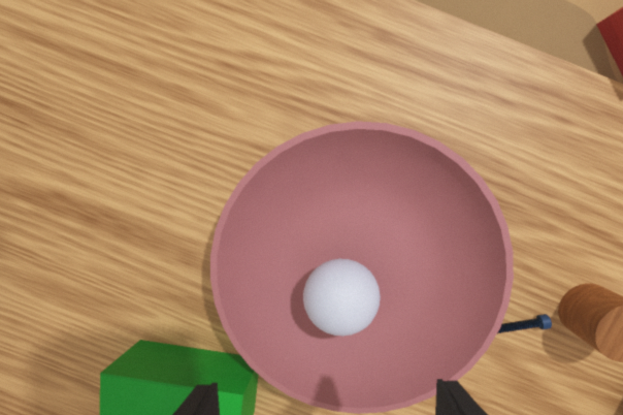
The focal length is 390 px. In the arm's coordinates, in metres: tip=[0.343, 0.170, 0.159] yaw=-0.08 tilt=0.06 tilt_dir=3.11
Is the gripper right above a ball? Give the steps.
Ball: pixel (341, 296)
Going straight down, the gripper lands at: (334, 314)
Offset right in the picture ≈ 0.002 m
Offset up in the picture ≈ 0.008 m
Picture right, in the arm's axes = (cos(yaw), sin(yaw)) = (cos(-0.08), sin(-0.08)) = (0.997, -0.080)
Picture up, in the arm's axes = (-sin(yaw), cos(yaw)) = (0.080, 0.997)
Move = offset right × picture right + offset up × picture up = 0.002 × (0.997, -0.080) + 0.008 × (0.080, 0.997) = (0.003, 0.008) m
Target = tip + move = (0.343, 0.170) + (0.003, 0.008) = (0.346, 0.178) m
Distance to move = √(0.003² + 0.008²) = 0.009 m
Lined up (within 0.02 m)? 0.009 < 0.02, so yes
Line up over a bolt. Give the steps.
Bolt: pixel (527, 324)
Going straight down, the gripper lands at: (334, 314)
Offset right in the picture ≈ 0.098 m
Offset up in the picture ≈ -0.018 m
Picture right, in the arm's axes = (cos(yaw), sin(yaw)) = (cos(-0.08), sin(-0.08)) = (0.997, -0.080)
Picture up, in the arm's axes = (-sin(yaw), cos(yaw)) = (0.080, 0.997)
Move = offset right × picture right + offset up × picture up = 0.098 × (0.997, -0.080) + (-0.018) × (0.080, 0.997) = (0.096, -0.026) m
Target = tip + move = (0.343, 0.170) + (0.096, -0.026) = (0.439, 0.144) m
Distance to move = √(0.096² + (-0.026)²) = 0.099 m
Lined up already (within 0.02 m)? 0.099 ≥ 0.02, so no
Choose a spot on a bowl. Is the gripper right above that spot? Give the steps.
Bowl: pixel (383, 226)
Going straight down, the gripper lands at: (334, 314)
Offset right in the picture ≈ 0.023 m
Offset up in the picture ≈ 0.033 m
Picture right, in the arm's axes = (cos(yaw), sin(yaw)) = (cos(-0.08), sin(-0.08)) = (0.997, -0.080)
Picture up, in the arm's axes = (-sin(yaw), cos(yaw)) = (0.080, 0.997)
Move = offset right × picture right + offset up × picture up = 0.023 × (0.997, -0.080) + 0.033 × (0.080, 0.997) = (0.026, 0.031) m
Target = tip + move = (0.343, 0.170) + (0.026, 0.031) = (0.369, 0.201) m
Distance to move = √(0.026² + 0.031²) = 0.040 m
Lined up (within 0.02 m)? 0.040 ≥ 0.02, so no
